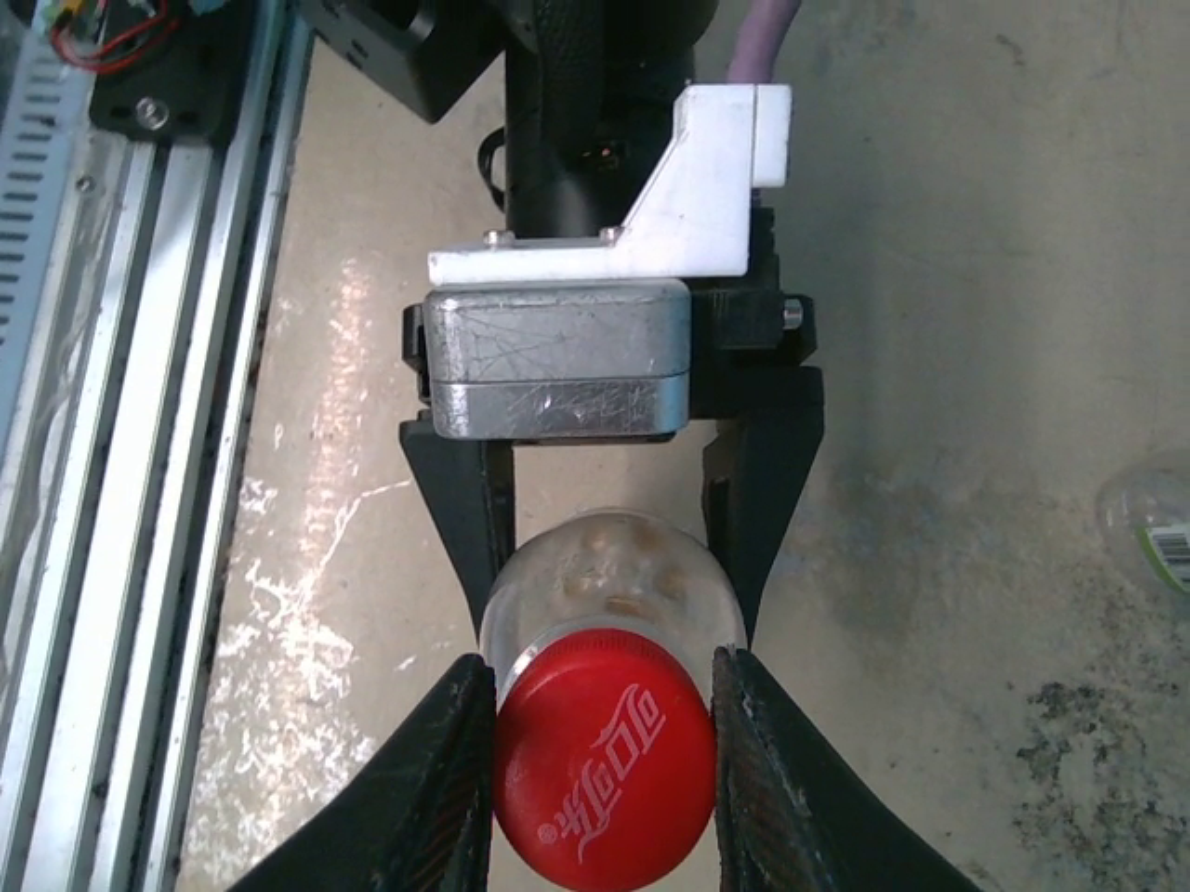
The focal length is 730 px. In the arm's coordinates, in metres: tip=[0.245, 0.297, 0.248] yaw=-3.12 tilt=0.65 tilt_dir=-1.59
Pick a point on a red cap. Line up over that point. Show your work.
Red cap: pixel (605, 759)
Where the gripper would land: (606, 689)
Offset right in the picture ≈ -0.001 m
Offset up in the picture ≈ -0.007 m
Picture right, in the arm's axes = (cos(yaw), sin(yaw)) = (cos(-3.12), sin(-3.12)) = (-1.000, -0.022)
Picture up, in the arm's axes = (-sin(yaw), cos(yaw)) = (0.022, -1.000)
Move = offset right * picture right + offset up * picture up = -0.001 * (-1.000, -0.022) + (-0.007) * (0.022, -1.000) = (0.001, 0.007) m
Target = tip + move = (0.245, 0.297) + (0.001, 0.007) = (0.246, 0.304) m
Distance to move = sqrt(0.001^2 + 0.007^2) = 0.007 m
Lined up already (within 0.02 m)? 0.007 < 0.02, so yes
